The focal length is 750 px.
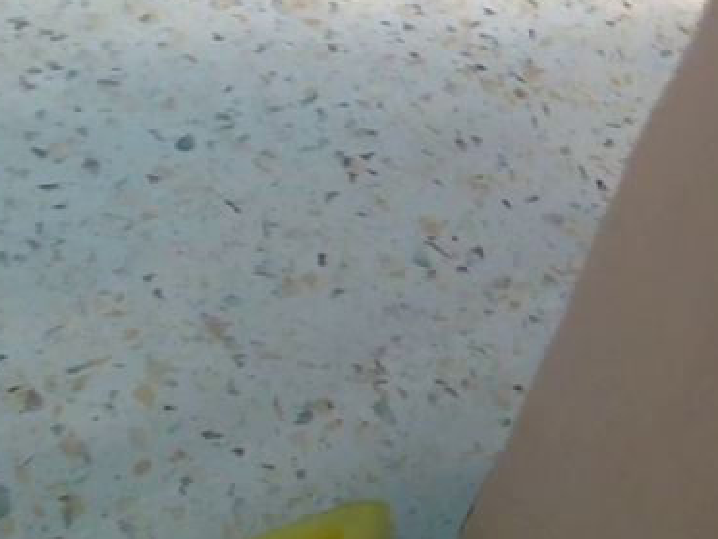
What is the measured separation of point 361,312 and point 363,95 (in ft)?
0.145

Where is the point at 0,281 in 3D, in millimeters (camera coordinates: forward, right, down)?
(118, -53, 2)

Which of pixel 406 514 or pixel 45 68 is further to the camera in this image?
pixel 45 68

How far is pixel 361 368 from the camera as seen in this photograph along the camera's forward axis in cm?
12.0

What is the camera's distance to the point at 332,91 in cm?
14.2

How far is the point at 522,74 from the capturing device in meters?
0.151

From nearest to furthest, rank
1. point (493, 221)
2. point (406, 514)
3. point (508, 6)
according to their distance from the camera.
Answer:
point (406, 514) < point (493, 221) < point (508, 6)

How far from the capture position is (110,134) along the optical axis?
132 millimetres

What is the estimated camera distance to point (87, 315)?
118 mm

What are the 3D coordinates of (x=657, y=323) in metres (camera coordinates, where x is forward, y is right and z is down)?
(0.059, 0.024, 0.004)

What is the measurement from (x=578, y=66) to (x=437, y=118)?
0.036m

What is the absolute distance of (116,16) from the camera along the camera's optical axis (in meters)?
0.142

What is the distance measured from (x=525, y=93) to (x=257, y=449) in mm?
87

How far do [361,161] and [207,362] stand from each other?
4.5 centimetres

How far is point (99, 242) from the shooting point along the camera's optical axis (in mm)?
123

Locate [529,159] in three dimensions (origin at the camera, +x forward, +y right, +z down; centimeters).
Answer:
(14.2, 3.3, -2.1)

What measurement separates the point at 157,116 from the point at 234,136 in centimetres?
1.3

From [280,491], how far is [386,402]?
0.021 m

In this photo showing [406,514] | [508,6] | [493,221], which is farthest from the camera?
[508,6]

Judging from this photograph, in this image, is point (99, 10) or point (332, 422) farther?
point (99, 10)

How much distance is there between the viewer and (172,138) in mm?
133

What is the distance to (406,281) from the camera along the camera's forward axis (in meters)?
0.127
